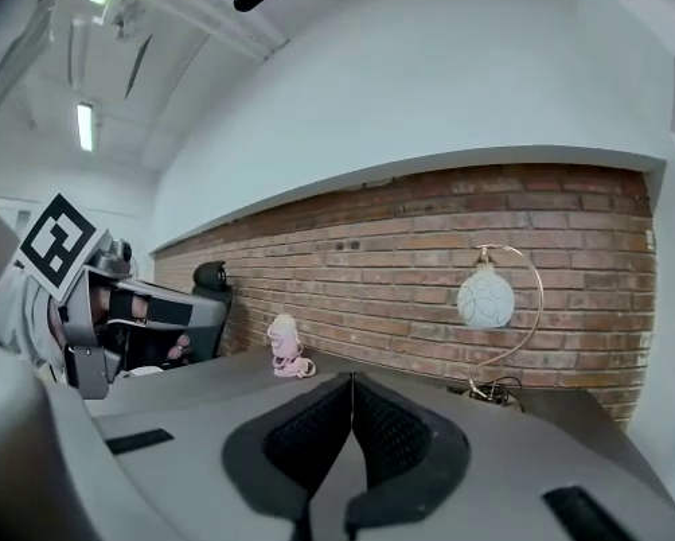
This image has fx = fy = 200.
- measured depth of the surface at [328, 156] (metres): 0.679
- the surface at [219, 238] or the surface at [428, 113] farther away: surface at [219, 238]
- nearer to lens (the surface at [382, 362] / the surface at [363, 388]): surface at [363, 388]
